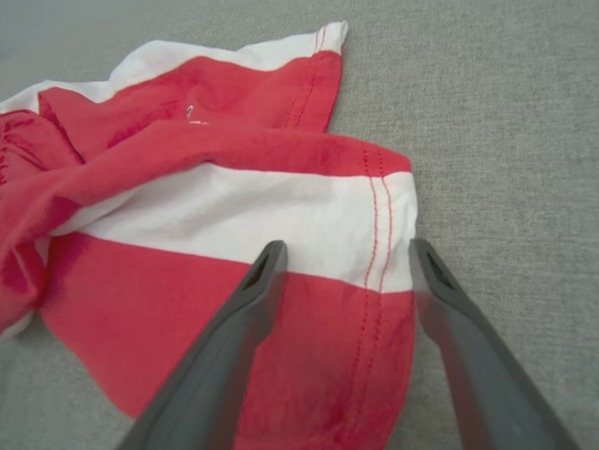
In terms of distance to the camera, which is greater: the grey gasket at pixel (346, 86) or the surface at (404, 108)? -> grey gasket not visible
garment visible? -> yes
